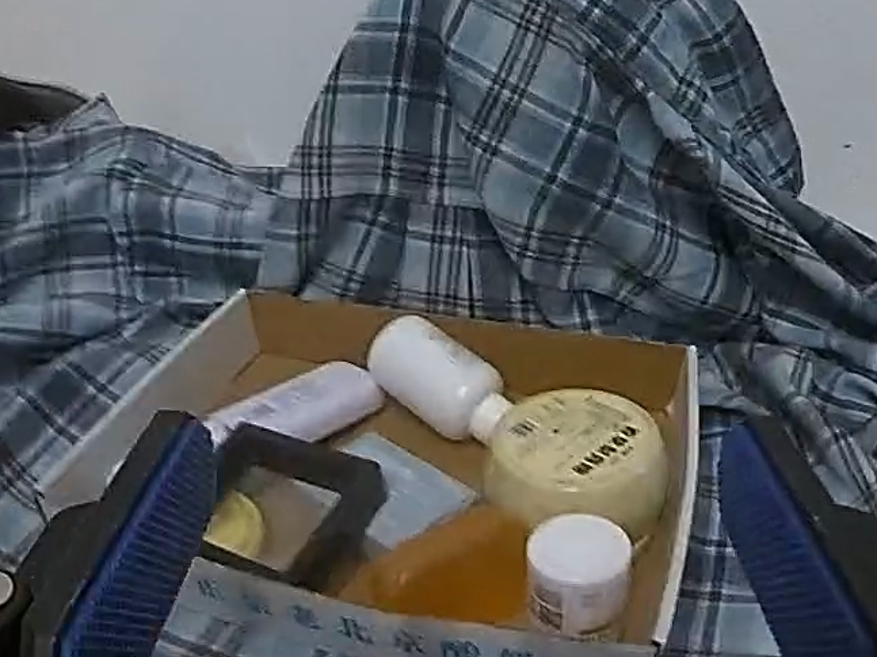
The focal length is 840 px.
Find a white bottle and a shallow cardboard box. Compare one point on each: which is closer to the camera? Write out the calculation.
White bottle: pixel (420, 366), depth ≈ 38.0 cm
Shallow cardboard box: pixel (255, 342), depth ≈ 45.0 cm
Compare the depths: 38.0 < 45.0
Answer: white bottle
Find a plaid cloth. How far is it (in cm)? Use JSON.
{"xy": [548, 128], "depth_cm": 39.7}
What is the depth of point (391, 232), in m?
0.437
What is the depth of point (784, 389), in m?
0.371
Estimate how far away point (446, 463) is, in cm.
36.7
